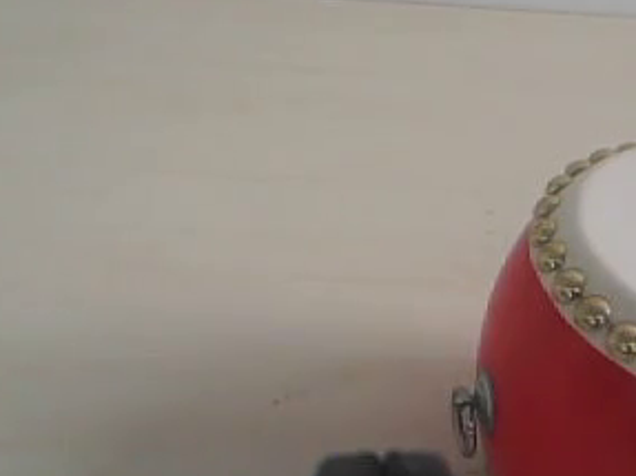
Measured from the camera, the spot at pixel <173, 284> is 43 cm away.
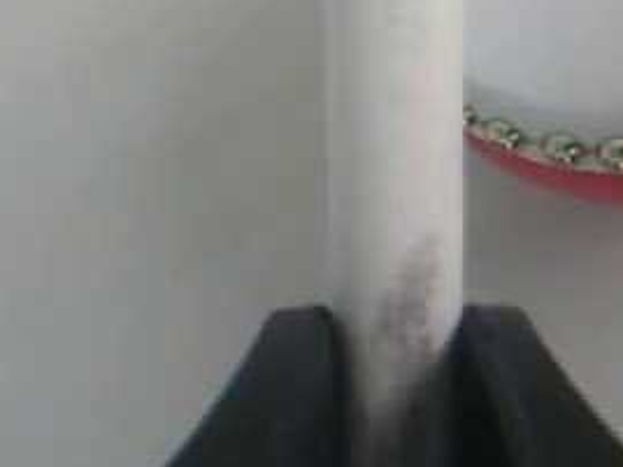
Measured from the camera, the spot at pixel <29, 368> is 43 cm away.
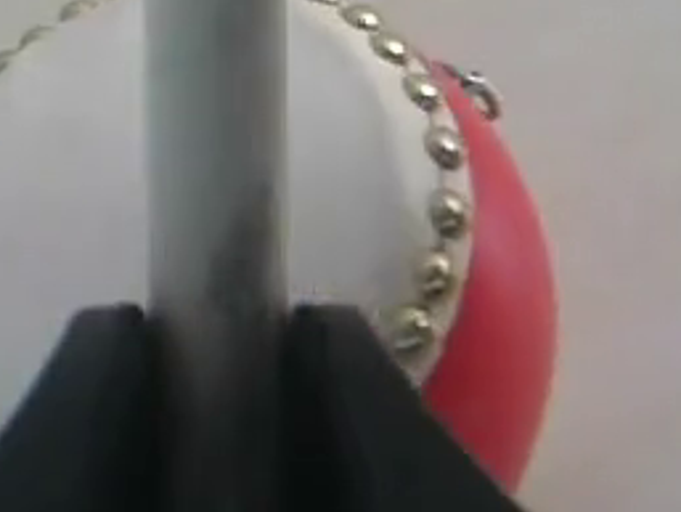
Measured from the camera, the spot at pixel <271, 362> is 11 cm away.
